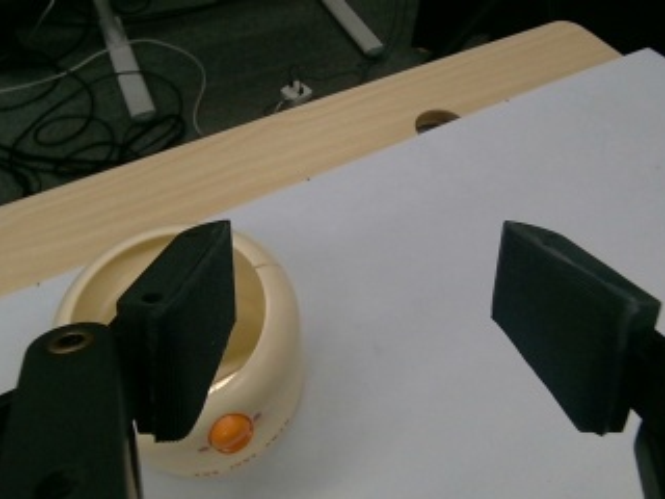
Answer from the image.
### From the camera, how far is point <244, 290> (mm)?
194 mm

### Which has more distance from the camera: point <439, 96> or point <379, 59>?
point <379, 59>

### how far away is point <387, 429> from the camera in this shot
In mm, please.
254 mm

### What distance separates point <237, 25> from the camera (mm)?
1503 mm

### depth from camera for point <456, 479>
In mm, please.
242 mm

